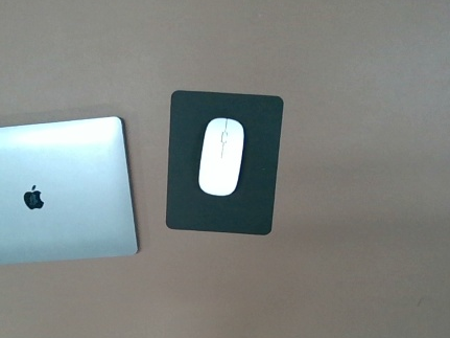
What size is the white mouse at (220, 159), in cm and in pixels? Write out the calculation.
True span ≈ 11.2 cm
Edge pixels: (215, 195), (227, 119)
Apparent span = sqrt((227 - 215)^2 + (195 - 119)^2) = 77 px
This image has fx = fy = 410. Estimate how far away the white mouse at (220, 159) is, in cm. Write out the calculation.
Depth = focal length * true span / apparent span = 410 * 11.2 / 77 = 59.6 cm
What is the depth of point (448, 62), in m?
0.574
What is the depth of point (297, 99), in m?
0.590
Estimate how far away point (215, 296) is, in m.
0.659
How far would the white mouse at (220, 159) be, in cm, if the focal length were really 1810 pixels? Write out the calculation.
Depth = focal length * true span / apparent span = 1810 * 11.2 / 77 = 263.3 cm
